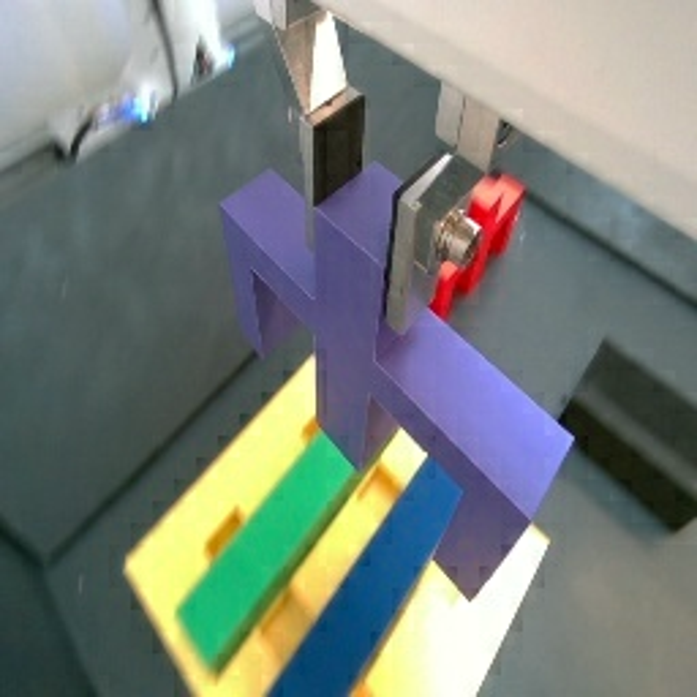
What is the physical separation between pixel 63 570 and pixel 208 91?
0.36 m

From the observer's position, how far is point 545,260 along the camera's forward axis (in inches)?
21.34

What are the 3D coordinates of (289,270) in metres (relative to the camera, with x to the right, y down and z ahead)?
(-0.021, -0.025, 0.176)

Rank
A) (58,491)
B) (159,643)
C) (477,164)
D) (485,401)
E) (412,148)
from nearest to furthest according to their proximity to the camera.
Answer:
(477,164)
(485,401)
(159,643)
(58,491)
(412,148)

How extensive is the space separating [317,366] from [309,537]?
0.15 m

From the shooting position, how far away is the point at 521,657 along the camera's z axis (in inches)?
13.16

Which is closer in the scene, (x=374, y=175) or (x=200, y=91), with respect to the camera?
(x=374, y=175)

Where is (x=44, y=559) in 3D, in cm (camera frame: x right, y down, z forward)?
(-26.0, 13.7, 37.1)

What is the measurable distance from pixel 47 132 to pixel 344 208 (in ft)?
2.47

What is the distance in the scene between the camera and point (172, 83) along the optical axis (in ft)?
1.69

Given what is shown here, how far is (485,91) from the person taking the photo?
0.233ft

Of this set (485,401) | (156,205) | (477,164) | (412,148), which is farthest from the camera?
(412,148)

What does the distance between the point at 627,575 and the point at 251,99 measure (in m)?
0.49

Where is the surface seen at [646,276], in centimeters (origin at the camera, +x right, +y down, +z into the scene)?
(38.3, -7.1, 52.8)

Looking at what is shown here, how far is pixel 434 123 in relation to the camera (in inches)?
24.16

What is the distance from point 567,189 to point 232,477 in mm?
522

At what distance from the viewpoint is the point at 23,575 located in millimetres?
341

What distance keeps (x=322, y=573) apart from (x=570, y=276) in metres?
0.42

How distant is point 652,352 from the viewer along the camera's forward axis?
473 mm

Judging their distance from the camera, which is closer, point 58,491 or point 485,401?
point 485,401

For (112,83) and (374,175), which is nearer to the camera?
(374,175)

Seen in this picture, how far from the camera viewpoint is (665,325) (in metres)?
0.49

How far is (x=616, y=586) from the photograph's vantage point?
0.36 m
